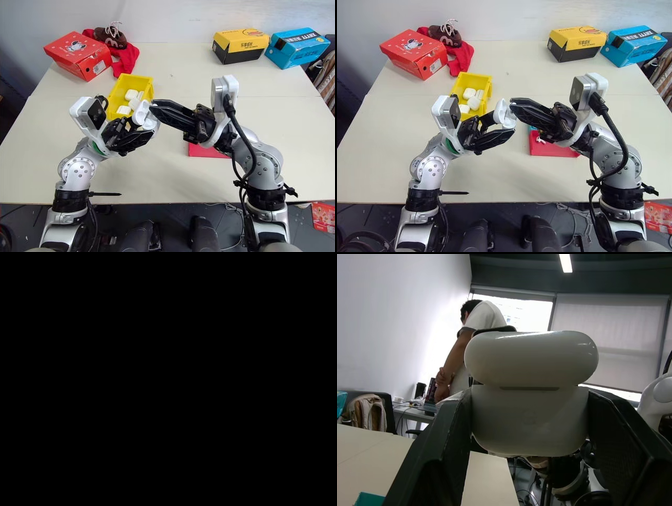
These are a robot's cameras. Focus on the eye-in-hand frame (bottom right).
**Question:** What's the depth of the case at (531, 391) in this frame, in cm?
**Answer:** In this image, the depth of the case at (531, 391) is roughly 9.1 cm.

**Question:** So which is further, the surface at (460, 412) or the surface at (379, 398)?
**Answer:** Seen from the camera, of the surface at (460, 412) and the surface at (379, 398) the further one is the surface at (379, 398).

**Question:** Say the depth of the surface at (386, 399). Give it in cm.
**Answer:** The camera depth at the surface at (386, 399) is 120.2 cm.

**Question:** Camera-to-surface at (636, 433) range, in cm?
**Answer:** The camera depth at the surface at (636, 433) is 6.2 cm.

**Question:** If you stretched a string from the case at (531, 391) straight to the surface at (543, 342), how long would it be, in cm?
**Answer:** Measured in 3D, the distance from the case at (531, 391) to the surface at (543, 342) is 2.2 cm.

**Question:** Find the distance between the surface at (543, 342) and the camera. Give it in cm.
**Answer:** Measured from the camera, the surface at (543, 342) is 8.1 cm away.

